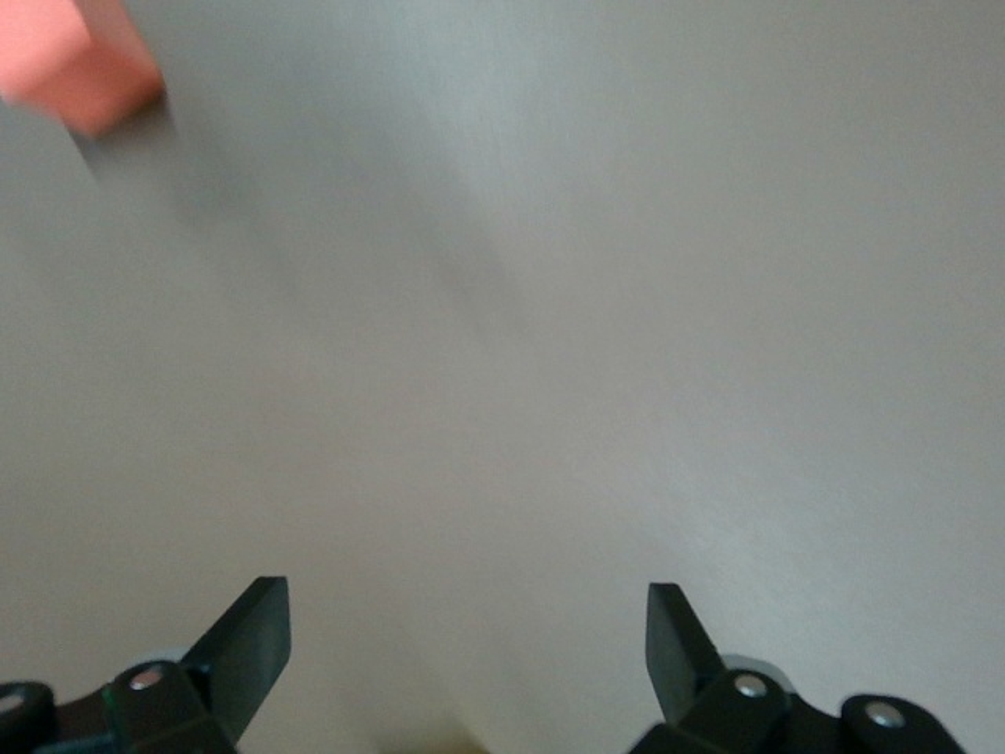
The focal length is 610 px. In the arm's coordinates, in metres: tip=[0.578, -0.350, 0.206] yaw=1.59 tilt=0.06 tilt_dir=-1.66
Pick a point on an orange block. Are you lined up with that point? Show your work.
Orange block: at (79, 63)
Where the gripper would land: (513, 457)
Error right in the image: about -0.220 m
Error up in the image: about 0.222 m
Image right, in the arm's axes = (cos(yaw), sin(yaw)) = (cos(1.59), sin(1.59)) = (-0.019, 1.000)
Image up, in the arm's axes = (-sin(yaw), cos(yaw)) = (-1.000, -0.019)
Move = error right * image right + error up * image up = -0.220 * (-0.019, 1.000) + 0.222 * (-1.000, -0.019) = (-0.218, -0.224) m
New position = tip + move = (0.578, -0.350) + (-0.218, -0.224) = (0.360, -0.574) m
Length of the move = sqrt((-0.218)^2 + (-0.224)^2) = 0.313 m
Lined up (within 0.02 m)? 0.313 >= 0.02, so no
